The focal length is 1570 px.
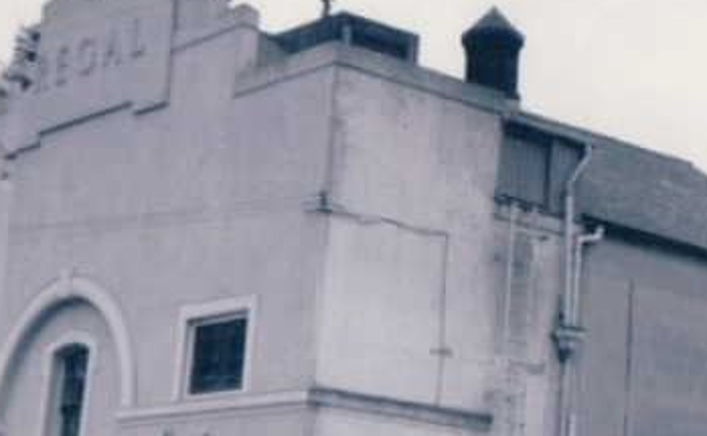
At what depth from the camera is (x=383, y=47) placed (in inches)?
895

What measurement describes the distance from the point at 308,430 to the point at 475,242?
12.3ft

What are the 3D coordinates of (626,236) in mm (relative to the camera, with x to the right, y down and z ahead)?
(3988, 258, 22721)

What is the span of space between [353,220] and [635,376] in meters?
5.31

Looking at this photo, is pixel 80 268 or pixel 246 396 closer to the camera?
pixel 246 396

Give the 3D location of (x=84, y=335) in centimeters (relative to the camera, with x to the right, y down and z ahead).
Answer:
(-398, 175, 2368)

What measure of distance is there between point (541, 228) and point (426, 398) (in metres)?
3.22

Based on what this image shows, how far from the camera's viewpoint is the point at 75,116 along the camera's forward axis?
80.1ft

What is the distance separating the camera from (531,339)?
2129 centimetres

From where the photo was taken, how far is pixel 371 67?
20.4 metres

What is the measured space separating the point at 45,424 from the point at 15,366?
4.12 feet

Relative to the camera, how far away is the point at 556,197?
72.4ft

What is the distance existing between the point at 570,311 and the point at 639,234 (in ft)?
6.41

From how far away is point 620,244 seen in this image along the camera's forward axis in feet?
74.4

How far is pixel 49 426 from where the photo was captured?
24.1 m

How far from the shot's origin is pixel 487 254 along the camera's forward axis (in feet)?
69.2

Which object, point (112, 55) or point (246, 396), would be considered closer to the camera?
point (246, 396)

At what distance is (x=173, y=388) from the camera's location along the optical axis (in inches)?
836

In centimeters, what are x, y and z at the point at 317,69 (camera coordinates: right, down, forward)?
(-45, -188, 2029)

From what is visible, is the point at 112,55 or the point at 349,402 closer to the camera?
the point at 349,402

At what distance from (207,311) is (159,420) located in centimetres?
162
